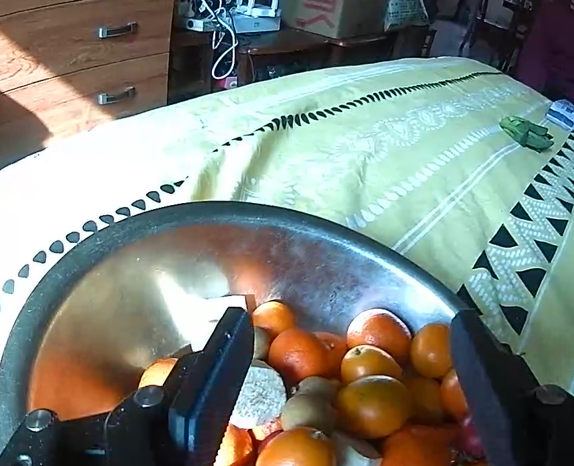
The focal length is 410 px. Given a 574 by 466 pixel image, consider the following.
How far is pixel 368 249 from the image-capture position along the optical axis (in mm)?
284

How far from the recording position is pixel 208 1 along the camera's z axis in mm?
1115

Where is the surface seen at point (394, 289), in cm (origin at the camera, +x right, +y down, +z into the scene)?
(7.4, 4.0, 27.8)

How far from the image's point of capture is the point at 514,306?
34.6 cm

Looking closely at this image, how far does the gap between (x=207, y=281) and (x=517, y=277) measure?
1.027 ft

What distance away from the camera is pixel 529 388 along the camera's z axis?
72 millimetres

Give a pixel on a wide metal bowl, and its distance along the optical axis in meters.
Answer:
[225, 217], 0.258 meters

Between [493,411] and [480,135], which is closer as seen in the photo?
[493,411]

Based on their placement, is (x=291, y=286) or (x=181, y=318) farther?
(x=291, y=286)

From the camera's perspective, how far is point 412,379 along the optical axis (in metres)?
0.233

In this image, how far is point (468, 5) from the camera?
4131 mm

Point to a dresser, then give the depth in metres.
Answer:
(32,36), 0.718 metres

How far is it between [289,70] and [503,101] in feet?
2.537

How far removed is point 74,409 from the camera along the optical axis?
16.7cm

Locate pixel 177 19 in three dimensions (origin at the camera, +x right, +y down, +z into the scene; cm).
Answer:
(-35.2, -62.5, 107.6)

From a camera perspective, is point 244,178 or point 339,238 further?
point 244,178

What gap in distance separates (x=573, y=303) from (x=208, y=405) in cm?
41.8

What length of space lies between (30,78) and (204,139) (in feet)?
2.152

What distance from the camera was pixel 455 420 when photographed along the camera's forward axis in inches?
7.86
